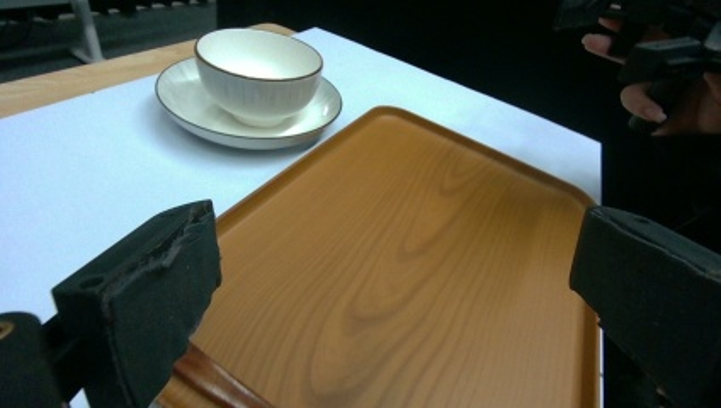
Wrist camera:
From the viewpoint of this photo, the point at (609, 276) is 7.7 cm away.
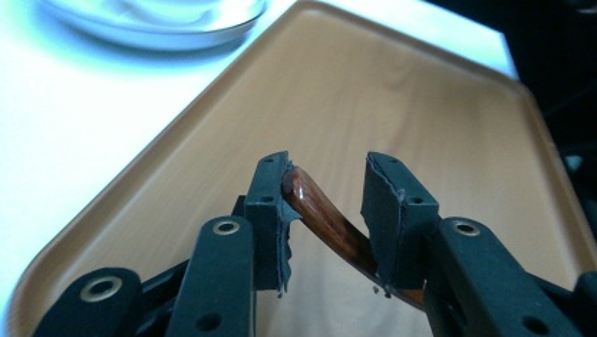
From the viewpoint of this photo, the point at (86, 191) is 15.0 cm away.
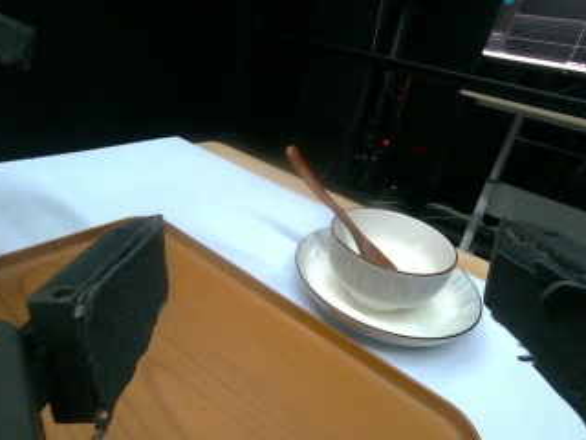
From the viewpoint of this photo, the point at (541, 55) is 146.6 cm away.
